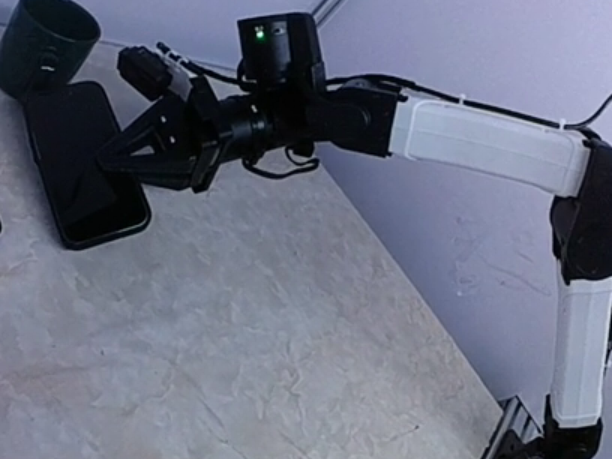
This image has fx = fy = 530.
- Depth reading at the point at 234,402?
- 405 mm.
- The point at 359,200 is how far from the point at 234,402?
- 575 mm.
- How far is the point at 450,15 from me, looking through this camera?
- 810 mm.
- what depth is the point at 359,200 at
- 926 mm.
